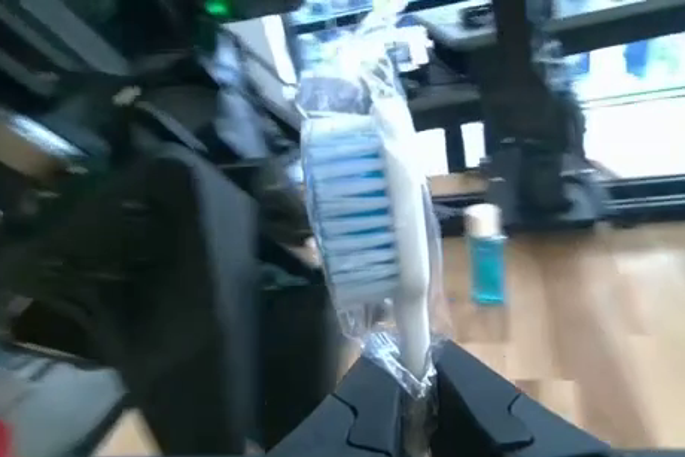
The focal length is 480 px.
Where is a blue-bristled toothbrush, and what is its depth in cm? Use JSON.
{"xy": [365, 183], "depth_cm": 8.3}
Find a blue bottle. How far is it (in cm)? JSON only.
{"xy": [484, 229], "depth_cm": 40.2}
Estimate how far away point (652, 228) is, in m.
0.48
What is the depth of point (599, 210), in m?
0.49
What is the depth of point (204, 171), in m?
0.11
